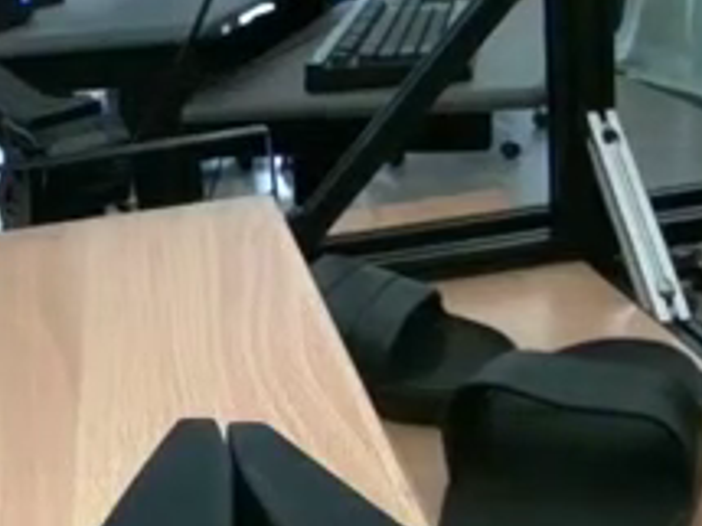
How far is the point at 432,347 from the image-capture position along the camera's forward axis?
0.647m

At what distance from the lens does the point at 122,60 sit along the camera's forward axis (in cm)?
112.4

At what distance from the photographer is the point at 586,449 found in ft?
1.621

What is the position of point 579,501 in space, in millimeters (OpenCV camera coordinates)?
(95, 103, 484)

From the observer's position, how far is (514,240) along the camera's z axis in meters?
0.817

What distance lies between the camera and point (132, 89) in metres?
1.134

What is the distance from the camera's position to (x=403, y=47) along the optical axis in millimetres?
1141

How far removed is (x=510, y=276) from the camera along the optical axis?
804 mm

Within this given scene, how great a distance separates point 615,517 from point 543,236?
0.367 m

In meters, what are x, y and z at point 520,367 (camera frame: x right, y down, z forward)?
(0.076, 0.049, 0.525)

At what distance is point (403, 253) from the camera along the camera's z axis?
2.662 ft

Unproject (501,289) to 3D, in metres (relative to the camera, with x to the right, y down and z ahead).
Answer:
(0.100, 0.019, 0.780)

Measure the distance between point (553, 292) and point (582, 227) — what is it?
6.2cm

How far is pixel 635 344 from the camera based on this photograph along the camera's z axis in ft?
1.967
